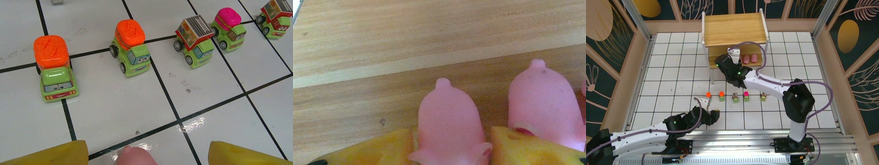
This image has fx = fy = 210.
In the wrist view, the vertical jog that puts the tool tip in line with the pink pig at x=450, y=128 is 1.1 centimeters up.
